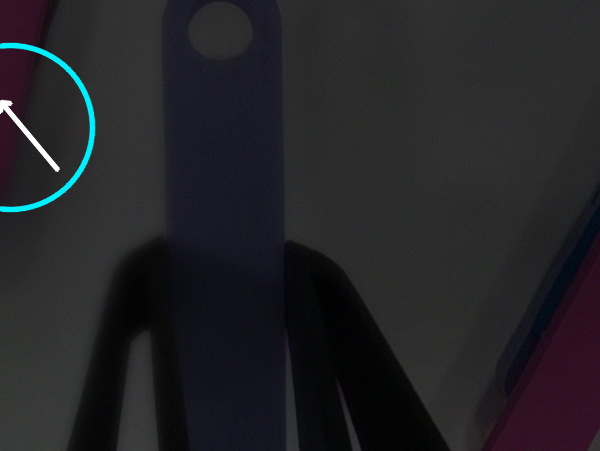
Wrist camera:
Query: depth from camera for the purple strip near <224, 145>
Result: 0.121m
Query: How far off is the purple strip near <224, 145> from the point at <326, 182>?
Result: 0.048m
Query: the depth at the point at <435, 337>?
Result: 0.177m
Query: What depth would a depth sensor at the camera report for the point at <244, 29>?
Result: 0.158m
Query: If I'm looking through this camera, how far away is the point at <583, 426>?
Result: 0.175m
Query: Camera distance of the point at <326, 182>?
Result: 0.167m
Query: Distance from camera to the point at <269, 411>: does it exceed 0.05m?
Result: Yes
